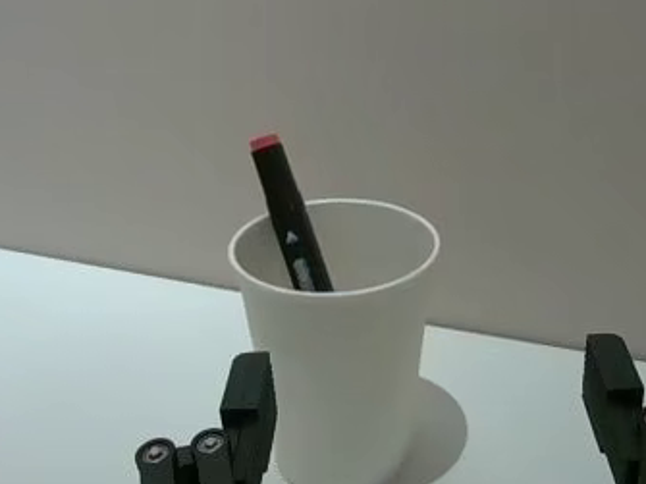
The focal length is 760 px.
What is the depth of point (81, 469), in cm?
35.5
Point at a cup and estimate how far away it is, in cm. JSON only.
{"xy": [344, 346], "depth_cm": 29.0}
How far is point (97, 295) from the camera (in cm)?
48.8
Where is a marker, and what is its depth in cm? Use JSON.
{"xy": [288, 215], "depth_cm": 33.6}
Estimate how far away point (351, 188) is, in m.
0.448
